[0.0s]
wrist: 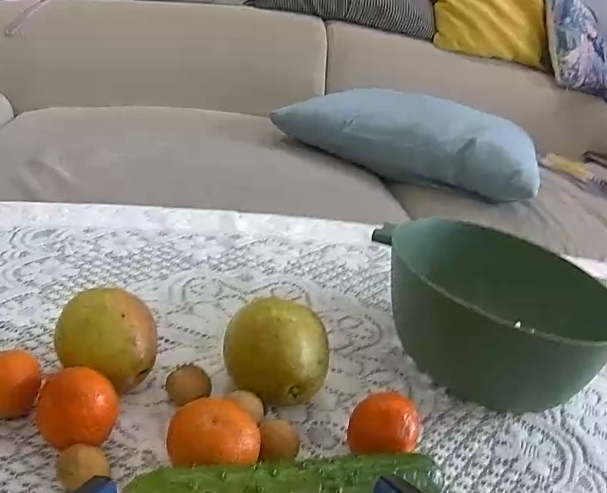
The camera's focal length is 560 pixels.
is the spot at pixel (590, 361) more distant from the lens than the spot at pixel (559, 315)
no

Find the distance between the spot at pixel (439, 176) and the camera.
~88.4 cm

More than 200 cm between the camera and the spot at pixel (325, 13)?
no

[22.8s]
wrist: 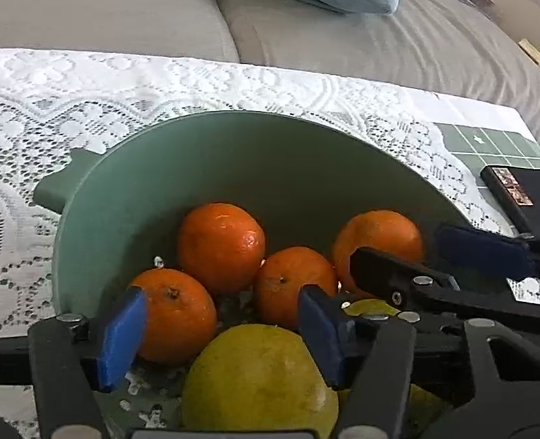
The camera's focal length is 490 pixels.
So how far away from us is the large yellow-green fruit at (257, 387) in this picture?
~16.5 cm

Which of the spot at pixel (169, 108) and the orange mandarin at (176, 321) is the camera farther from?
the spot at pixel (169, 108)

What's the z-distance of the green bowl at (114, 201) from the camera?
~19.6 cm

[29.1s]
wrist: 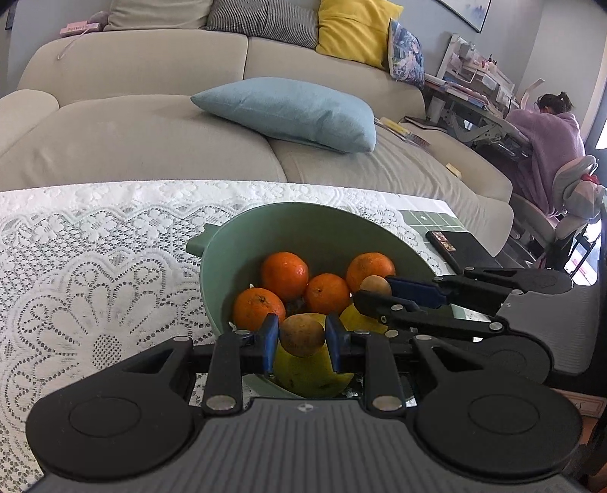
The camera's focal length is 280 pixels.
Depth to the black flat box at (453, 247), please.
~44.3 cm

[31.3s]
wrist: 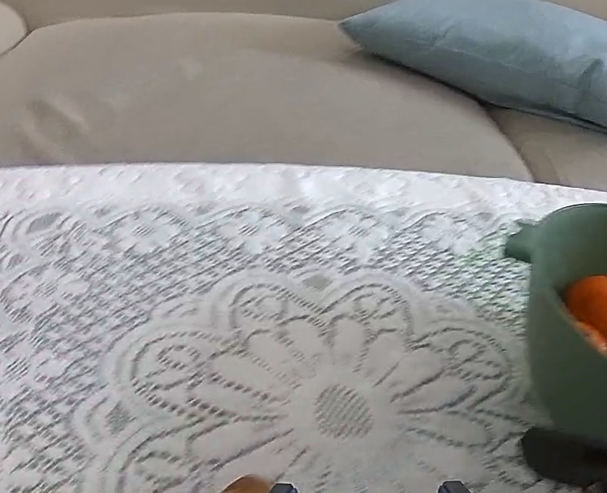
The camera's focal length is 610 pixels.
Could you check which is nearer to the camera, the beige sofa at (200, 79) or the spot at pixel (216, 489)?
the spot at pixel (216, 489)

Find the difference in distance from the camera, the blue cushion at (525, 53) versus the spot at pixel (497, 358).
~36.2 cm

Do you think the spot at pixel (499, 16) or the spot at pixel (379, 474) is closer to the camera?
the spot at pixel (379, 474)

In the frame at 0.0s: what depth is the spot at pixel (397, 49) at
~139.1 cm

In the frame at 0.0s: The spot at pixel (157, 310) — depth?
~42.0 cm

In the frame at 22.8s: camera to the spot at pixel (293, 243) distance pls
~27.4 cm

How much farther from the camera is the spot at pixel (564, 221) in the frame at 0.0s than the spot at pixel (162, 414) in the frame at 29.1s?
85.9 cm

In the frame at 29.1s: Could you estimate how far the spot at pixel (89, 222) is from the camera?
~27.7 cm

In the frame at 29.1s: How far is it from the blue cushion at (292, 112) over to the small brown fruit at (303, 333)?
~56.8 cm

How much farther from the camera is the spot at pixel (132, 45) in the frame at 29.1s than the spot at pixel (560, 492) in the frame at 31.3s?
42.4 cm

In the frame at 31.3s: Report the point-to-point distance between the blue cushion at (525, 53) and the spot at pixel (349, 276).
~47.5 cm

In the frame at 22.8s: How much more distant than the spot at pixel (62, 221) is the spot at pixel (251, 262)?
~8.0 cm

